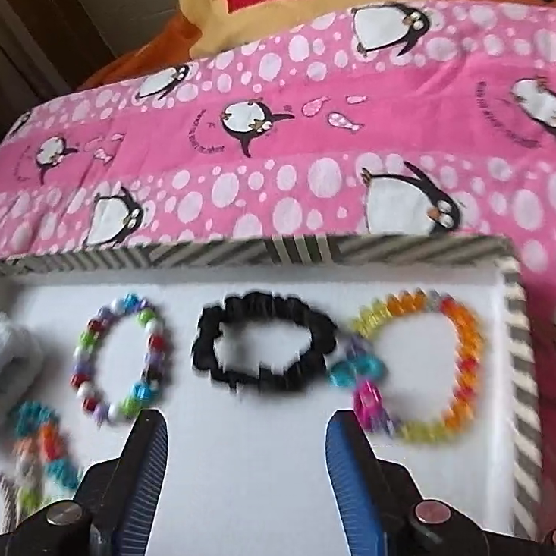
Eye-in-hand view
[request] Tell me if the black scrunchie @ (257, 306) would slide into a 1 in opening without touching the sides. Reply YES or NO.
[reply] NO.
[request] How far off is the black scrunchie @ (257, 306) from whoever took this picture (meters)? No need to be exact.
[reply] 0.22 m.
